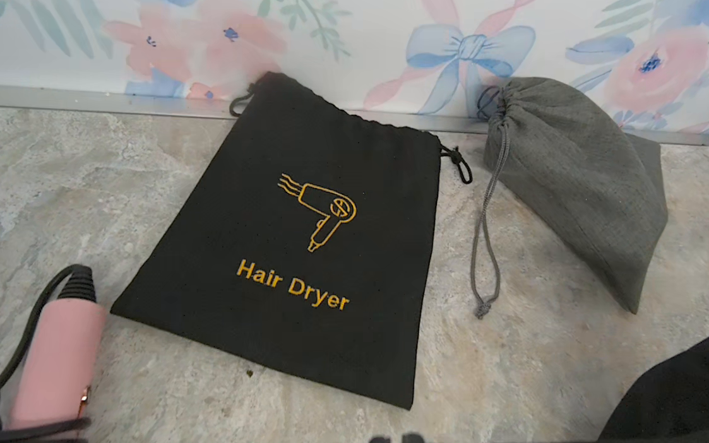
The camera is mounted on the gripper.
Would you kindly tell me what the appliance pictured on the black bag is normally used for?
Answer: It is normally used for drying hair with blown air.
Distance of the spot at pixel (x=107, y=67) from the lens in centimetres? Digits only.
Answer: 40.0
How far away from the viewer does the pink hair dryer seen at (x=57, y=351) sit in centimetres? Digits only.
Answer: 25.7
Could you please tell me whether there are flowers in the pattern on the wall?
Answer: Yes, the pattern on the wall includes flowers.
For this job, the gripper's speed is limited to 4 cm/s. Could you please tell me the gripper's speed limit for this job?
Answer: The gripper's speed limit for this job is 4 cm/s.
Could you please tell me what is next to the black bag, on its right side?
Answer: A grey drawstring bag is next to the black bag, on its right side.
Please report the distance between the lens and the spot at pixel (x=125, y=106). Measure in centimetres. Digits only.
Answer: 40.3
